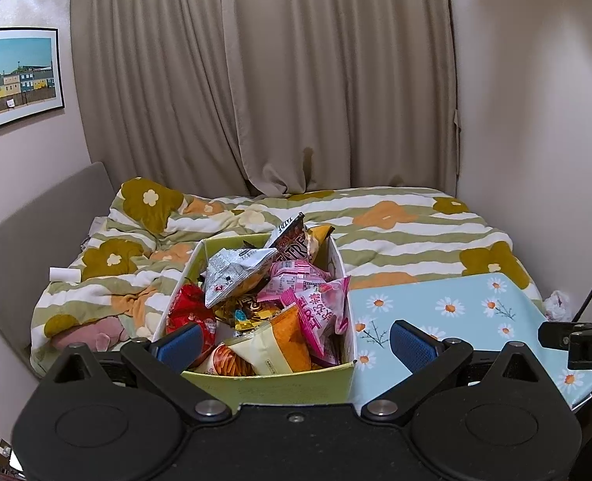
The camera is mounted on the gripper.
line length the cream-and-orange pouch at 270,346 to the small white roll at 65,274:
92.6 cm
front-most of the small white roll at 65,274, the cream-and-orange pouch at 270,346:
the cream-and-orange pouch
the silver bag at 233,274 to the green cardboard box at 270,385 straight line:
14.4 cm
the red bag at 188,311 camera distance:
34.0 cm
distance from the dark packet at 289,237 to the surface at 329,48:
123.8 cm
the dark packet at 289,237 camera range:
45.8 cm
